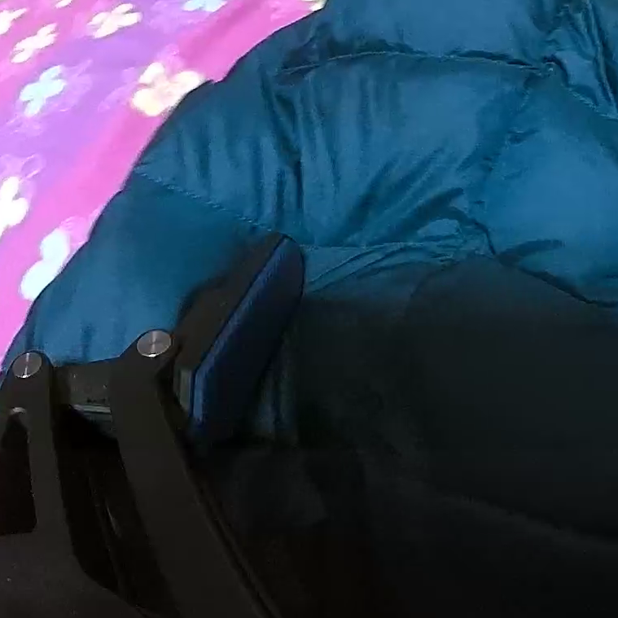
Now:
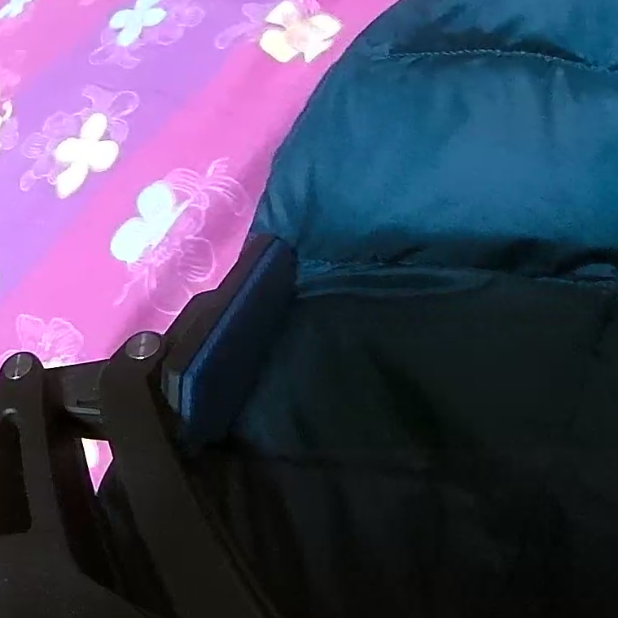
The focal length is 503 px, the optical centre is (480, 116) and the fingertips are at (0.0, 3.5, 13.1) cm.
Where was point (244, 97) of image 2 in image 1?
[118, 150]
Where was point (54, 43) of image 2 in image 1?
out of view
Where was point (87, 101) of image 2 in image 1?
[3, 167]
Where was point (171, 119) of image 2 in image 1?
[66, 175]
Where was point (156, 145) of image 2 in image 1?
[55, 198]
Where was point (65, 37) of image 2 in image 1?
out of view
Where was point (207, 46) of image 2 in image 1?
[95, 109]
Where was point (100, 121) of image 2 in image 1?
[14, 183]
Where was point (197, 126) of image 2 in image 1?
[84, 179]
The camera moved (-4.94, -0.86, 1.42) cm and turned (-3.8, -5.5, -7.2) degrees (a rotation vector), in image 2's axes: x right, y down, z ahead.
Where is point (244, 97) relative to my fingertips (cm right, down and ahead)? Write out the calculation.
Same point in image 1: (118, 150)
Lens distortion: too large to triangulate
Depth ≈ 18.4 cm
Right of the camera ≈ -9.4 cm
Down from the camera ≈ -0.8 cm
From the fingertips = (right, down, depth) − fingertips = (-9.4, -0.8, 18.4) − (0.0, 3.5, 13.1) = (-9.4, -4.3, 5.3) cm
Between the fingers? no
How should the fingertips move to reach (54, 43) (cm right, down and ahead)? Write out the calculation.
Same point in image 1: out of view, so can't triangulate
Depth ≈ 20.4 cm
Right of the camera ≈ -23.9 cm
Down from the camera ≈ -4.1 cm
From the fingertips = (right, down, depth) − fingertips = (-23.9, -4.1, 20.4) − (0.0, 3.5, 13.1) = (-23.9, -7.6, 7.3) cm
Between the fingers? no
